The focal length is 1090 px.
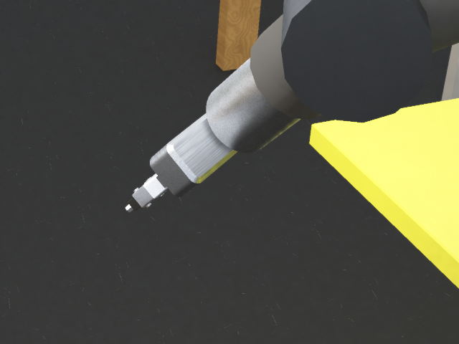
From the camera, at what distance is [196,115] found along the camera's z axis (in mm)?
2562

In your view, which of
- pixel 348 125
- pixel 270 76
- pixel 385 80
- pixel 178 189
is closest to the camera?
pixel 385 80

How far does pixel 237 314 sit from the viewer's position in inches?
76.34

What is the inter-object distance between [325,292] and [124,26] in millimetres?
1227

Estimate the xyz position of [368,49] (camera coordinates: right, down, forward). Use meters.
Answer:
(0.081, -0.071, 0.634)

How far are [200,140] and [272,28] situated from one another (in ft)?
0.353

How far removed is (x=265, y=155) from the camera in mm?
2424

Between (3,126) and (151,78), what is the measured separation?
0.426 metres

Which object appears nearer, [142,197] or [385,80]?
[385,80]

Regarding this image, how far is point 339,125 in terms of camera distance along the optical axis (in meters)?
1.303

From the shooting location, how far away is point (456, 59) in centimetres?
261.6

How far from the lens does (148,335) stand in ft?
6.141

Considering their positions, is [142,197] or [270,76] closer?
[270,76]

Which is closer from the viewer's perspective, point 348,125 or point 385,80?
point 385,80

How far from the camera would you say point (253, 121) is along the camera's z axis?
74.1 centimetres

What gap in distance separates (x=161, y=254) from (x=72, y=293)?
0.670ft

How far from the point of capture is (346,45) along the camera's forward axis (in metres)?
0.634

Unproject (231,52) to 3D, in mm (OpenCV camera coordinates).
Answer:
(5, -301, 2751)

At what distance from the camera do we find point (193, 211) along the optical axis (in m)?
2.211

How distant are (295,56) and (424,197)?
0.572m

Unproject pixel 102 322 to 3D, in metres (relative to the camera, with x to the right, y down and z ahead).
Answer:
(-0.220, 0.262, 1.893)

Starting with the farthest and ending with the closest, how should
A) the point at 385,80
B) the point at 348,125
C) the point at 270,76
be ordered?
the point at 348,125
the point at 270,76
the point at 385,80
